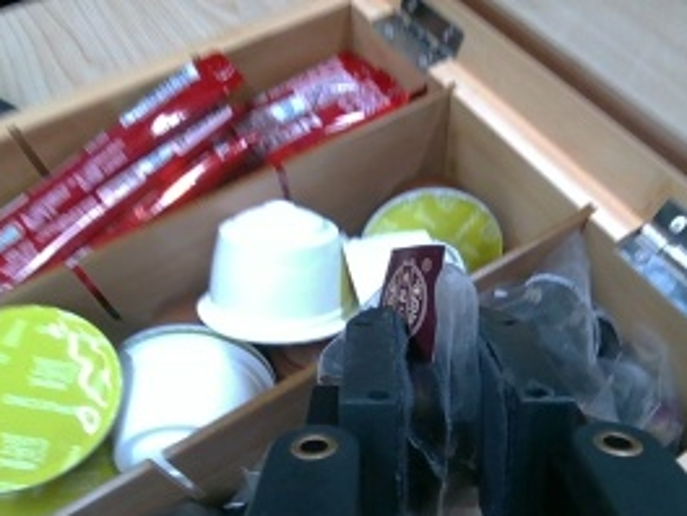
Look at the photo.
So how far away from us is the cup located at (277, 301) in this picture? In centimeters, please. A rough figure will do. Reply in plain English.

Close to 17 cm.

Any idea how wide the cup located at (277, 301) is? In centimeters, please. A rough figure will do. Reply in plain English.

About 4 cm across.

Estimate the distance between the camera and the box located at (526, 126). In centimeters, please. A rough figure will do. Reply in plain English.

Close to 19 cm.

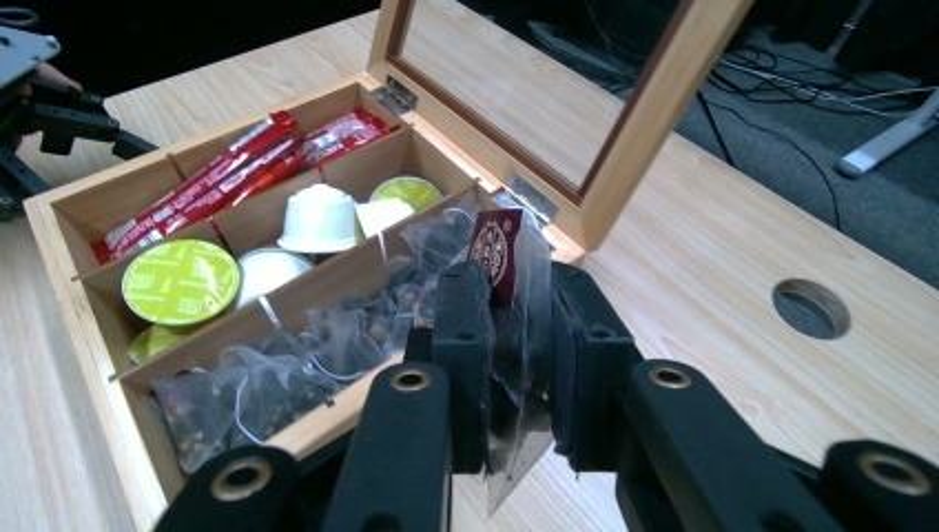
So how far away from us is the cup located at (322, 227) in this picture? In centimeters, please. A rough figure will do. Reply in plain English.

Close to 27 cm.

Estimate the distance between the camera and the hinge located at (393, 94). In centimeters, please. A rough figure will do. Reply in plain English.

Close to 34 cm.

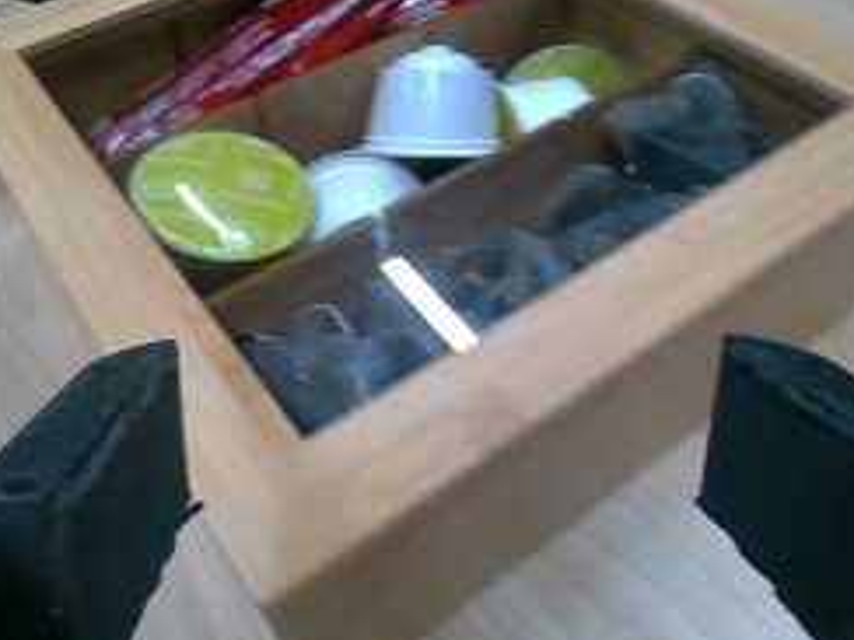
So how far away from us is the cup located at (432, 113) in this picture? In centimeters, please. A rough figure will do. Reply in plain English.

Close to 24 cm.

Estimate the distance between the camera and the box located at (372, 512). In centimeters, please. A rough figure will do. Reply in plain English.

Close to 14 cm.

